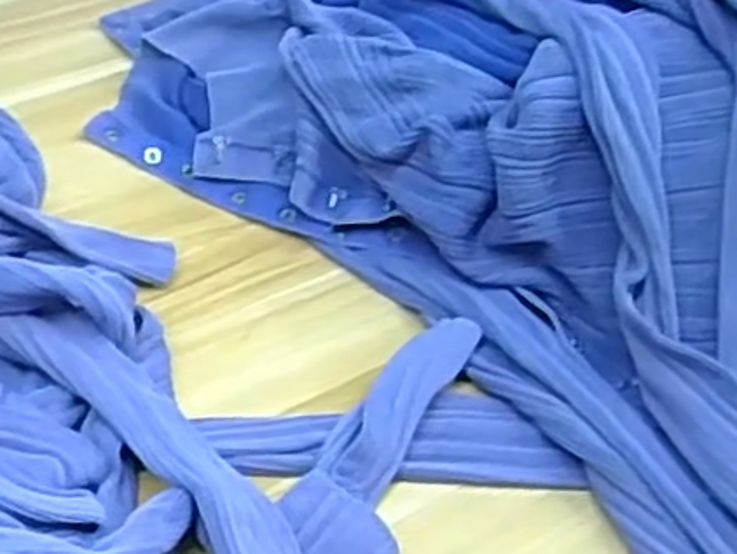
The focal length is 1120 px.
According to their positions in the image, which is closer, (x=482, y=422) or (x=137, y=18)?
(x=482, y=422)

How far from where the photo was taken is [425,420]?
63.0cm

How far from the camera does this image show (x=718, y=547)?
0.564m

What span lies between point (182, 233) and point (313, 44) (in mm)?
155

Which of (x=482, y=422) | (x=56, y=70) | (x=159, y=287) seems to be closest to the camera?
(x=482, y=422)

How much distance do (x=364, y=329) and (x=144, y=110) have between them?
10.46 inches

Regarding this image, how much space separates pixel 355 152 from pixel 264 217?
0.266 feet

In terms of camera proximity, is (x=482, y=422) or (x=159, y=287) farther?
(x=159, y=287)

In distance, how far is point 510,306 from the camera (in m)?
0.677

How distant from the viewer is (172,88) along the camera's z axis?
2.693 feet

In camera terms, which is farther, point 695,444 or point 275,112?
point 275,112

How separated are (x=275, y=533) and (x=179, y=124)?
1.165 feet

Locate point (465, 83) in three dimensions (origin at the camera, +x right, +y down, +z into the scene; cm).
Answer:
(6.0, -12.0, 69.2)

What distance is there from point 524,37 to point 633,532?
0.303 m

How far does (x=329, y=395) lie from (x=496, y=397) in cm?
9.4

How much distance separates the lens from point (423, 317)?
2.287 ft

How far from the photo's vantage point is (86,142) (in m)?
0.797

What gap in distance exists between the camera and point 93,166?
2.576 feet

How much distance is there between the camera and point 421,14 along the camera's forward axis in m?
0.760

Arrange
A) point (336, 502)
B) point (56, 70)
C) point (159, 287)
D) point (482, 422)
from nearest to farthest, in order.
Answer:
point (336, 502) < point (482, 422) < point (159, 287) < point (56, 70)

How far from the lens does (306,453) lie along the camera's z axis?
605 mm

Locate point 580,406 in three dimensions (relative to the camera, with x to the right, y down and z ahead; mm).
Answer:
(113, 68, 617)

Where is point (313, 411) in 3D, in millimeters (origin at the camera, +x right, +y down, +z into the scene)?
(-31, 75, 637)
